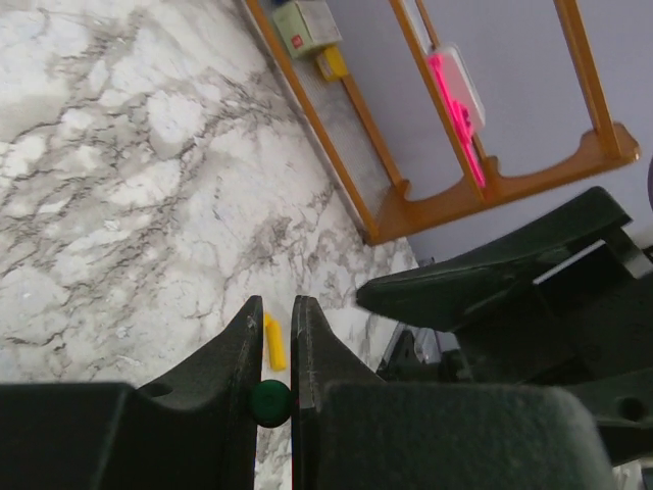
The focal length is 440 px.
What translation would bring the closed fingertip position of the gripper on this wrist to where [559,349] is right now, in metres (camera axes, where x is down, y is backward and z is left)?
(0.025, -0.049, -0.117)

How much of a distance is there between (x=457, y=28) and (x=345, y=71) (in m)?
0.174

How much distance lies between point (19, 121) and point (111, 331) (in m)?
0.131

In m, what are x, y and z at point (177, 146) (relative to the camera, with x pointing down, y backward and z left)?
(-0.078, -0.345, 0.119)

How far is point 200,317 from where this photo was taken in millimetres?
315

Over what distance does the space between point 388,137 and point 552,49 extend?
0.815ft

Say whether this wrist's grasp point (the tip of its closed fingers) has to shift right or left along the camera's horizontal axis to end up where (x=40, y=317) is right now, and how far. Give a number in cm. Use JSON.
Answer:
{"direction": "left", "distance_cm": 13.4}

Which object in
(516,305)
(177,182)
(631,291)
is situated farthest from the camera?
(177,182)

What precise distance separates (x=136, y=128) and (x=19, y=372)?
18.3cm

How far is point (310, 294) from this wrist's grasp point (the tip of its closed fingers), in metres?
0.301

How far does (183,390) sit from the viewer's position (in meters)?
0.070

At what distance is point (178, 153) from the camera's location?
344 millimetres

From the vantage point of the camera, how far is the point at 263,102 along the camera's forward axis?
47.7 cm

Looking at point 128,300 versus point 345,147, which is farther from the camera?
point 345,147

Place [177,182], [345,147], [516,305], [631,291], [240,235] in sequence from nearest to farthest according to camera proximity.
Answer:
[631,291] < [516,305] < [177,182] < [240,235] < [345,147]

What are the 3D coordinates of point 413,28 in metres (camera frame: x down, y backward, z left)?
(-0.220, -0.455, -0.088)

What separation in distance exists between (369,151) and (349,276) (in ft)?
0.775

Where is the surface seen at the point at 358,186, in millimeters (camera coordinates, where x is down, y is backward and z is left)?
(-80, -612, -43)

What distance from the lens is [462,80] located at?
511mm

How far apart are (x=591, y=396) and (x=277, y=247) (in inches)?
11.87

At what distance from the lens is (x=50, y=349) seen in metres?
0.221

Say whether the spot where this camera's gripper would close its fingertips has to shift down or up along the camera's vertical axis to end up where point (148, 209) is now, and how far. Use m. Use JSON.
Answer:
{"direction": "up", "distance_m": 0.045}

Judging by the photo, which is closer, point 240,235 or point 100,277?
point 100,277

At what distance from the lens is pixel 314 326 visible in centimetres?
11.1

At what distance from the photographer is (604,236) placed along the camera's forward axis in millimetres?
199

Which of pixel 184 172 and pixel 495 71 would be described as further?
pixel 495 71

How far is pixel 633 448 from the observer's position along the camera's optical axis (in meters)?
0.165
